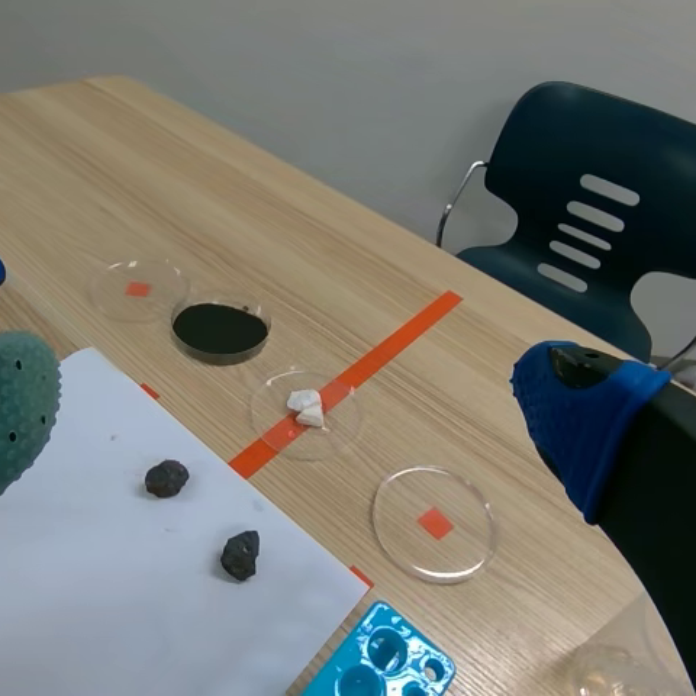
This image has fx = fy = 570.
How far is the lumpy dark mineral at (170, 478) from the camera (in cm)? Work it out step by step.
Real size ≈ 2.7 cm
Edges: (145, 478), (187, 478)
Apparent size = 187 − 145 = 42 px
Depth = focal length × real size / apparent size = 570 × 2.7 / 42 = 36.6 cm
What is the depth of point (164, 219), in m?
0.606
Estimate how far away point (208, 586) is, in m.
0.341
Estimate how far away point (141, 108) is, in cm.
78.9
